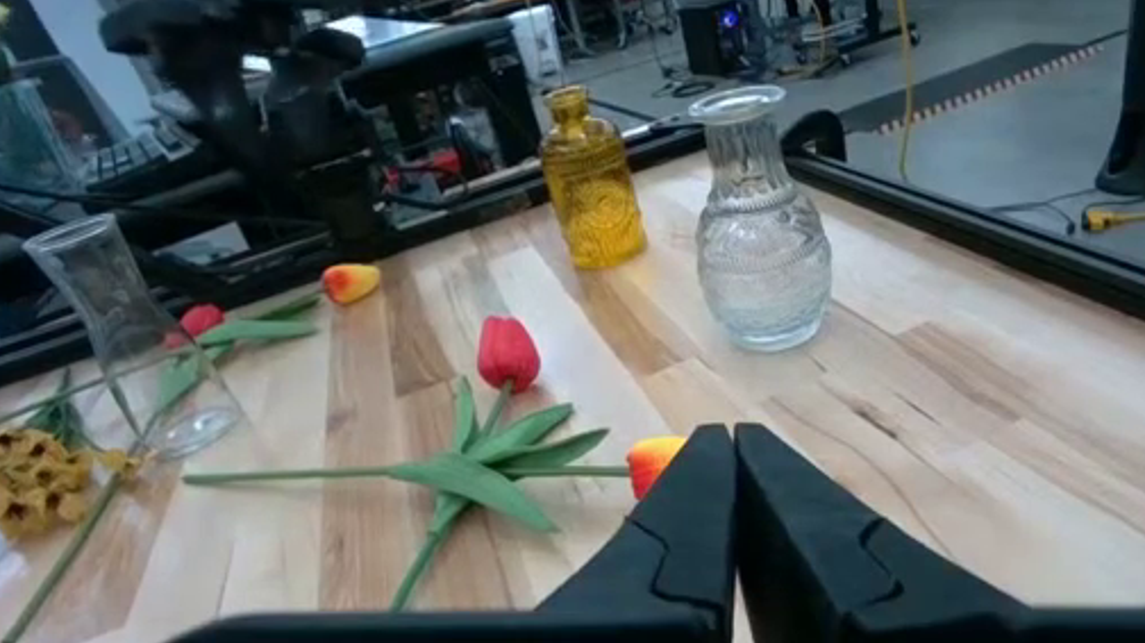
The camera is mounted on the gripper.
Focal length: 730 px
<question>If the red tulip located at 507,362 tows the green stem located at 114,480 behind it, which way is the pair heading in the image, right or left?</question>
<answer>Right.</answer>
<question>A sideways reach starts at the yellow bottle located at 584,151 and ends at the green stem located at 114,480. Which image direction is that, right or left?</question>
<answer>Left.</answer>
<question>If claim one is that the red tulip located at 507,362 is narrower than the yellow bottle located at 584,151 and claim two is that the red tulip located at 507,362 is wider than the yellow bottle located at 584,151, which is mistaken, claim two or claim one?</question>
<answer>Claim two.</answer>
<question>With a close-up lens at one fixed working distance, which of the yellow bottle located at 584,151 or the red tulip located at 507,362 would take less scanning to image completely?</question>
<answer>The red tulip.</answer>
